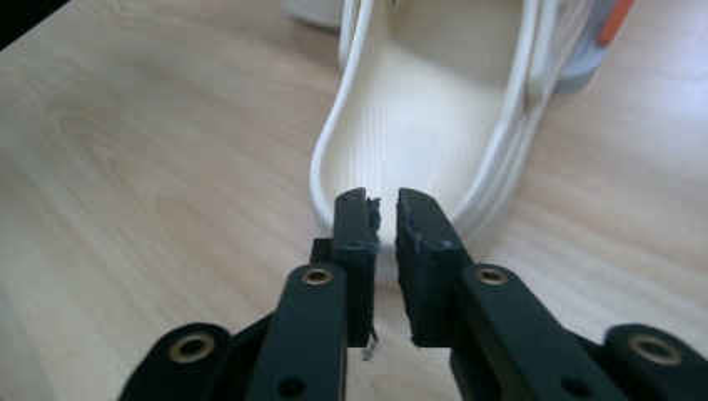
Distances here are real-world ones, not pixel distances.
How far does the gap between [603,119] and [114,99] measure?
34.7cm

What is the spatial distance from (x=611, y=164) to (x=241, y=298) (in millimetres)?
199

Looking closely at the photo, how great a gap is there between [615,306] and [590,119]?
0.101 meters

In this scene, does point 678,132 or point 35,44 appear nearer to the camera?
point 678,132

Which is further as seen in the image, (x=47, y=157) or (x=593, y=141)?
(x=47, y=157)

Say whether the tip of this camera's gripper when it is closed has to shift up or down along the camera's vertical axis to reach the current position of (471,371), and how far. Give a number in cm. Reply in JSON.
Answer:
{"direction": "down", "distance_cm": 2.6}

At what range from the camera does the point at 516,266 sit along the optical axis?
0.166 metres

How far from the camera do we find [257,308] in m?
0.182

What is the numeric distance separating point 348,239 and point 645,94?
0.208 m

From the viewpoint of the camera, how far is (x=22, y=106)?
0.319 metres

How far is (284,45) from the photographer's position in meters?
0.282

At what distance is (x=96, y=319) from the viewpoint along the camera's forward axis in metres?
0.199

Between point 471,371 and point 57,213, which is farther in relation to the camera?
point 57,213

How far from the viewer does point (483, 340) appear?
0.200 feet

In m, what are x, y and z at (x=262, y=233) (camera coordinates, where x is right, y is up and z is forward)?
(-0.050, -0.018, 0.203)

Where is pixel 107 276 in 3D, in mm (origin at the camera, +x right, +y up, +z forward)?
(-144, -45, 212)

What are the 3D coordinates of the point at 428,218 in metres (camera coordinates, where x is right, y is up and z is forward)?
(0.018, -0.004, 0.086)

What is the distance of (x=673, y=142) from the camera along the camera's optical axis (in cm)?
17.9

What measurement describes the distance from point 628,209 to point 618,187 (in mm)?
12

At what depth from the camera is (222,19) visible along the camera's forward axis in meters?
0.320

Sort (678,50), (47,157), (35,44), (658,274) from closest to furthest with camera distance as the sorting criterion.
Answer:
(658,274) < (678,50) < (47,157) < (35,44)

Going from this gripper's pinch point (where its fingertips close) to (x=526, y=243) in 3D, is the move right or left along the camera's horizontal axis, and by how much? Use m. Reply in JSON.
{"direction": "right", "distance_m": 0.073}

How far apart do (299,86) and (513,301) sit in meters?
0.225

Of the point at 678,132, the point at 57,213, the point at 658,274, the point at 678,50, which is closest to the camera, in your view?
the point at 658,274

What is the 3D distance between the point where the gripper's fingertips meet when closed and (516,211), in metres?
0.097

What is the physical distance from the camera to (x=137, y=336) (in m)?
0.189

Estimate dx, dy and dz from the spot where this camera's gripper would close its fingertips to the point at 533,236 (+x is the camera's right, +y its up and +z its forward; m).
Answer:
(0.076, -0.011, 0.058)
